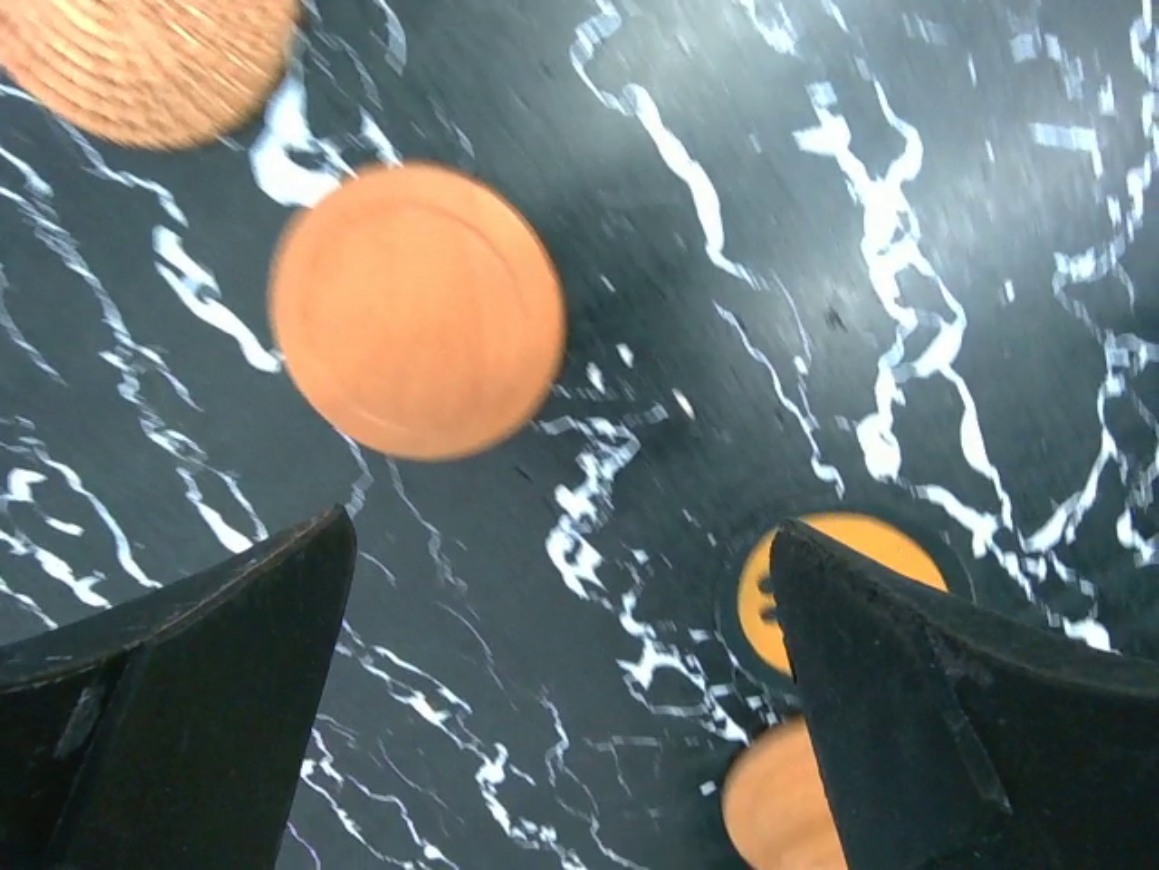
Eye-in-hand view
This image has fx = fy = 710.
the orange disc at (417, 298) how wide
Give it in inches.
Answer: 3.5 in
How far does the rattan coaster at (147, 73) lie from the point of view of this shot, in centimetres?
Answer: 19.6 cm
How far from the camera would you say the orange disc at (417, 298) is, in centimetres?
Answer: 21.2 cm
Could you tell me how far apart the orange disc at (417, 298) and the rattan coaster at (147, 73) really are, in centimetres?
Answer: 9.5 cm
